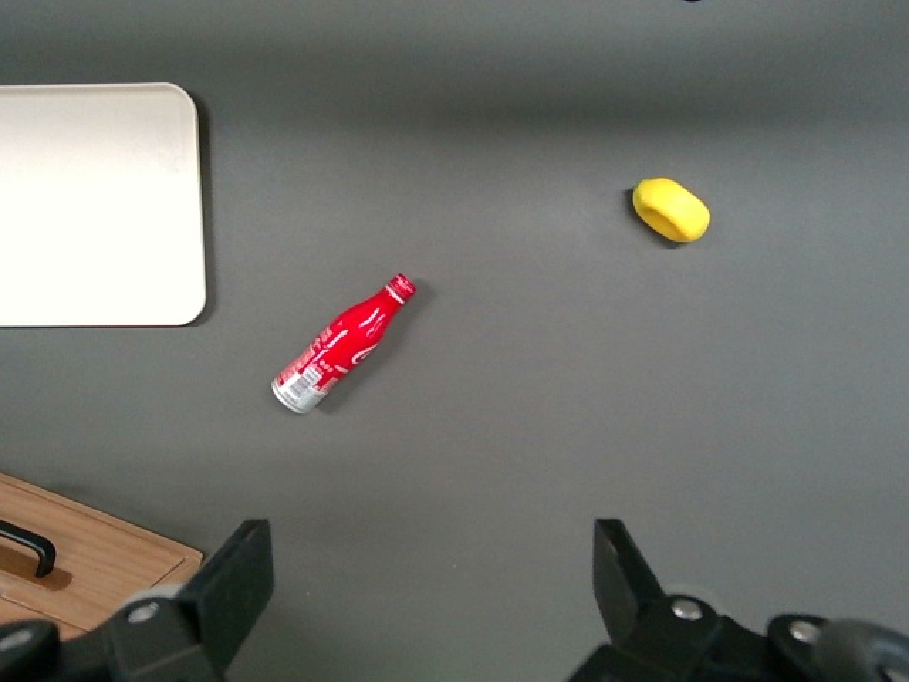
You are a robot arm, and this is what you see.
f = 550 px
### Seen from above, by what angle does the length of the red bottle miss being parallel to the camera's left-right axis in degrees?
44

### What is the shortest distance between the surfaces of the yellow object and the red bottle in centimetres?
24.8

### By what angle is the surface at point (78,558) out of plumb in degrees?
6

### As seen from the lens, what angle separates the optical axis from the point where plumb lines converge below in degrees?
4

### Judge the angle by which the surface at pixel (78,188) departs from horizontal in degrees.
0

